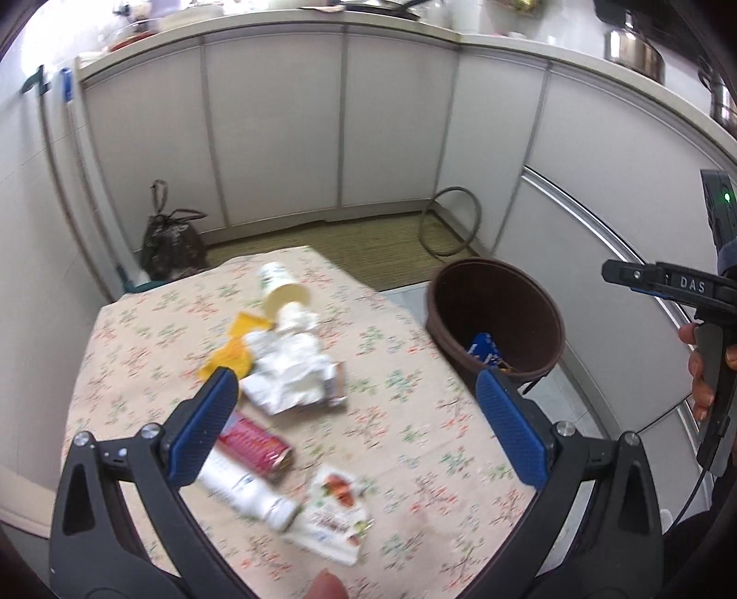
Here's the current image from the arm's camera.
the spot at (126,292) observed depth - 53 cm
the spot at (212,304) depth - 40 cm
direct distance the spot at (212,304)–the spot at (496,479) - 46 cm
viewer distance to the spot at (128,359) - 31 cm
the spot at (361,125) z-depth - 77 cm
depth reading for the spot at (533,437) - 6 cm
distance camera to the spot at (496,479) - 25 cm
